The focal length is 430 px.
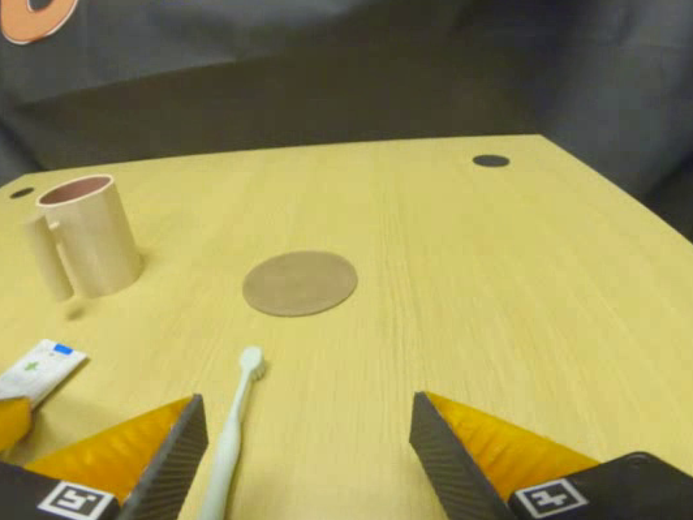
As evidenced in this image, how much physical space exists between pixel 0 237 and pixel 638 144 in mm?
1078

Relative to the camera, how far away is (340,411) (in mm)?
220

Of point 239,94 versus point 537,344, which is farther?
point 239,94

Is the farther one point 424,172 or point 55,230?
point 424,172

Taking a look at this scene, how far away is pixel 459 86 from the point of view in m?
0.605

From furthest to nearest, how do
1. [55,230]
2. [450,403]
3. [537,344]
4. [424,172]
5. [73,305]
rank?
[424,172]
[73,305]
[55,230]
[537,344]
[450,403]

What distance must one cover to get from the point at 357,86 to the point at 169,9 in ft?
1.254

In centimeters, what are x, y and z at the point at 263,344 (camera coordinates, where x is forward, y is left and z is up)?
(27.3, 5.5, -6.6)

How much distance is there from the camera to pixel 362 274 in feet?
1.121

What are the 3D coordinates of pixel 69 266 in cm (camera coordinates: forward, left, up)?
(31.2, 24.4, -1.4)

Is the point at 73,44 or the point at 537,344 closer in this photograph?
the point at 537,344

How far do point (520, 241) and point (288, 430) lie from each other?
0.892 ft

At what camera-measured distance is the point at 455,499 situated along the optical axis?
0.099 m

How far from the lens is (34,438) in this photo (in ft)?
0.607

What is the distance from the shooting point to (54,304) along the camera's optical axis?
321 mm

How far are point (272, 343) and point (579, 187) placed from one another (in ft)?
1.346

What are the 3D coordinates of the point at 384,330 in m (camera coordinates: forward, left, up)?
(0.278, -0.026, -0.054)

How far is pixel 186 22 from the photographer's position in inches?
22.64

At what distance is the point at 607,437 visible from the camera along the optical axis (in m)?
0.172

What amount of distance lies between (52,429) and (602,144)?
0.834 metres

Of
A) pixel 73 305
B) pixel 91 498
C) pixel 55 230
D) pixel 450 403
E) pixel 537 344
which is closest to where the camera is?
pixel 91 498

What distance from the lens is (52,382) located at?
8.92 inches

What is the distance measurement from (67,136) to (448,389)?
0.911m
